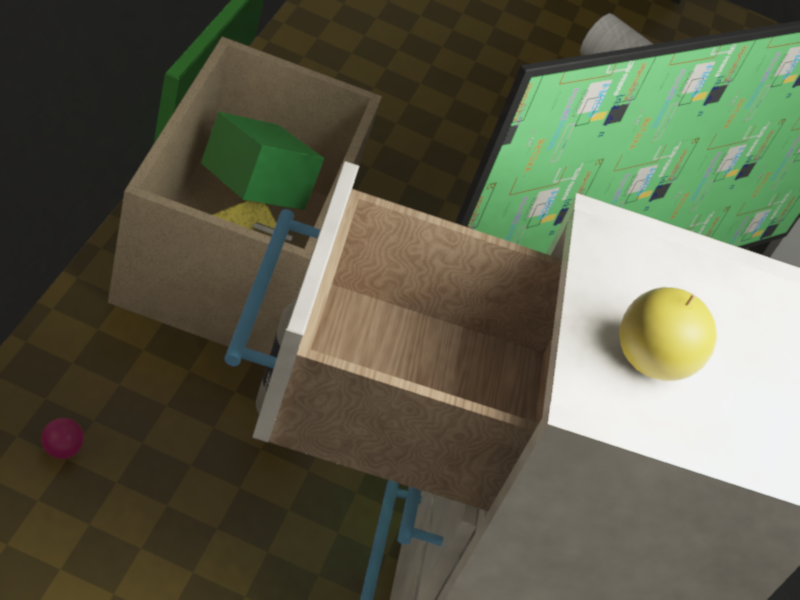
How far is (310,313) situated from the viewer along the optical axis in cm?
87.7

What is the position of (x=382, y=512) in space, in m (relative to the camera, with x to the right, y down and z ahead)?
(-0.017, 0.201, 1.180)

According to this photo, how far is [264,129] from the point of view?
4.636 ft

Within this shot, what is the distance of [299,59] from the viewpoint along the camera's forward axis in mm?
1762

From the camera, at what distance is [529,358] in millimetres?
1046

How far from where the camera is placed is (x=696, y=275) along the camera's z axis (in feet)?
3.118

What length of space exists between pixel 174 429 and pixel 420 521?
0.289m

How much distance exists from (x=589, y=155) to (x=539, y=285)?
22.0 cm

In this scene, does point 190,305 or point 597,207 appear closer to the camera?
point 597,207

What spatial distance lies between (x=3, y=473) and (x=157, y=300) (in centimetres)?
25.6

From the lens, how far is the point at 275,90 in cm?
148.8

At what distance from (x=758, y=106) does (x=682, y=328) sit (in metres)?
0.532

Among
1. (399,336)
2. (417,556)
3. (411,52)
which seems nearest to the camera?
(399,336)

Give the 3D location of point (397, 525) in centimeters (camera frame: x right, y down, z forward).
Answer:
(-0.3, 23.1, 127.8)

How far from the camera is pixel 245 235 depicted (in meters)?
1.257

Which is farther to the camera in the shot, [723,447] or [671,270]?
[671,270]

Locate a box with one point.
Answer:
(261, 161)

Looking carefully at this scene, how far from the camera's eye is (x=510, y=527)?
89.2 centimetres
